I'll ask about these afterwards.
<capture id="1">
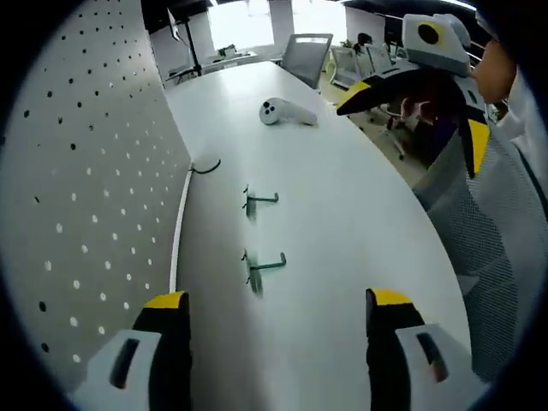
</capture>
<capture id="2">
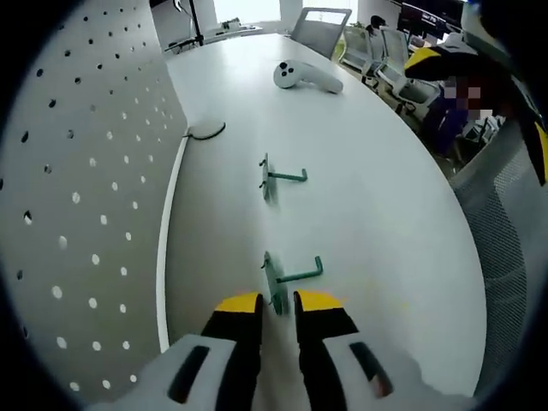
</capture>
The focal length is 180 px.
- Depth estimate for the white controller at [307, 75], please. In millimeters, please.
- 255 mm
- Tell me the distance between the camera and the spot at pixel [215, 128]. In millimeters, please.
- 224 mm
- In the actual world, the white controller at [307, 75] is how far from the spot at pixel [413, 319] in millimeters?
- 371 mm
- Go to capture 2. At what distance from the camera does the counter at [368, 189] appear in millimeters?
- 165 mm
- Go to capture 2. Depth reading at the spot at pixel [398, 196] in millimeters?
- 160 mm
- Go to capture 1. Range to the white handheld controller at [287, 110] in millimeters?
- 347 mm
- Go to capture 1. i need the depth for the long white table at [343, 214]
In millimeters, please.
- 218 mm
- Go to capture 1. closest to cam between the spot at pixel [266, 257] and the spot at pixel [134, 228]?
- the spot at pixel [134, 228]
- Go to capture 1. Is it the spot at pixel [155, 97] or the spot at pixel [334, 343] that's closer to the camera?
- the spot at pixel [334, 343]
